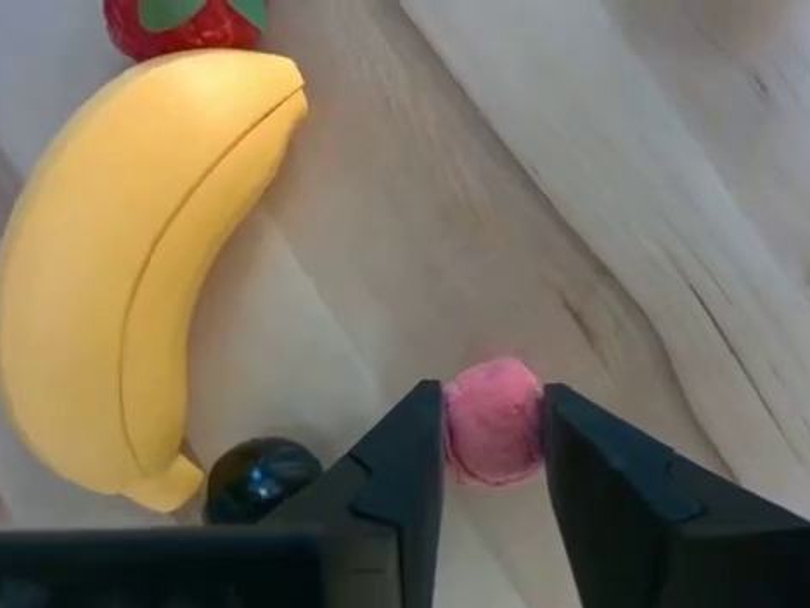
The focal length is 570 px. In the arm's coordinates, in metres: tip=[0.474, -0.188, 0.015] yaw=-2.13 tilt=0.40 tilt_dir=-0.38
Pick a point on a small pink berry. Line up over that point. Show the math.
Small pink berry: at (492, 421)
Where the gripper would land: (507, 404)
Offset right in the picture ≈ -0.002 m
Offset up in the picture ≈ -0.004 m
Picture right, in the arm's axes = (cos(yaw), sin(yaw)) = (cos(-2.13), sin(-2.13)) = (-0.531, -0.848)
Picture up, in the arm's axes = (-sin(yaw), cos(yaw)) = (0.848, -0.531)
Move = offset right × picture right + offset up × picture up = -0.002 × (-0.531, -0.848) + (-0.004) × (0.848, -0.531) = (-0.002, 0.004) m
New position = tip + move = (0.474, -0.188) + (-0.002, 0.004) = (0.472, -0.184) m
Length of the move = √((-0.002)² + 0.004²) = 0.004 m
Lined up before the move (within 0.02 m)? 0.004 < 0.02, so yes
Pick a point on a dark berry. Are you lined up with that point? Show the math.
Dark berry: at (257, 480)
Where the gripper would land: (507, 404)
Offset right in the picture ≈ -0.048 m
Offset up in the picture ≈ -0.015 m
Picture right, in the arm's axes = (cos(yaw), sin(yaw)) = (cos(-2.13), sin(-2.13)) = (-0.531, -0.848)
Picture up, in the arm's axes = (-sin(yaw), cos(yaw)) = (0.848, -0.531)
Move = offset right × picture right + offset up × picture up = -0.048 × (-0.531, -0.848) + (-0.015) × (0.848, -0.531) = (0.013, 0.049) m
New position = tip + move = (0.474, -0.188) + (0.013, 0.049) = (0.487, -0.139) m
Length of the move = √(0.013² + 0.049²) = 0.051 m
Lined up (within 0.02 m)? 0.051 ≥ 0.02, so no
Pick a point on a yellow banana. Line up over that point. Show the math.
Yellow banana: at (128, 276)
Where the gripper would land: (507, 404)
Offset right in the picture ≈ -0.067 m
Offset up in the picture ≈ 0.023 m
Picture right, in the arm's axes = (cos(yaw), sin(yaw)) = (cos(-2.13), sin(-2.13)) = (-0.531, -0.848)
Picture up, in the arm's axes = (-sin(yaw), cos(yaw)) = (0.848, -0.531)
Move = offset right × picture right + offset up × picture up = -0.067 × (-0.531, -0.848) + 0.023 × (0.848, -0.531) = (0.055, 0.045) m
New position = tip + move = (0.474, -0.188) + (0.055, 0.045) = (0.529, -0.143) m
Length of the move = √(0.055² + 0.045²) = 0.071 m
Lined up before the move (within 0.02 m)? 0.071 ≥ 0.02, so no
